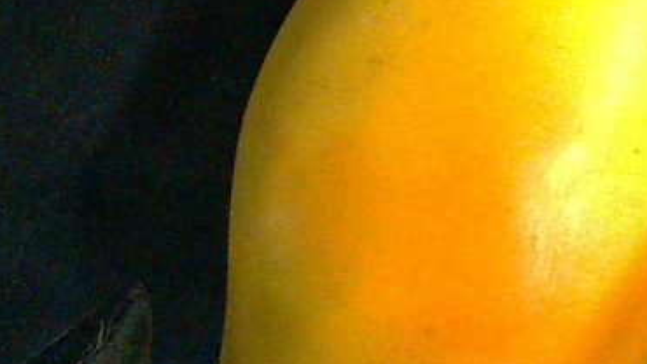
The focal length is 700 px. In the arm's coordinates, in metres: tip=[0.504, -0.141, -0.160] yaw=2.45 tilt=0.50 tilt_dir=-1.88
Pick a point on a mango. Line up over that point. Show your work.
Mango: at (481, 202)
Where the gripper would land: (431, 311)
Offset right in the picture ~ 0.007 m
Offset up in the picture ~ 0.019 m
Picture right, in the arm's axes = (cos(yaw), sin(yaw)) = (cos(2.45), sin(2.45)) = (-0.770, 0.638)
Picture up, in the arm's axes = (-sin(yaw), cos(yaw)) = (-0.638, -0.770)
Move = offset right * picture right + offset up * picture up = 0.007 * (-0.770, 0.638) + 0.019 * (-0.638, -0.770) = (-0.018, -0.010) m
Goal = tip + move = (0.504, -0.141) + (-0.018, -0.010) = (0.486, -0.151) m
Distance to move = sqrt((-0.018)**2 + (-0.010)**2) = 0.021 m
Lined up already (within 0.02 m)? 0.021 >= 0.02, so no
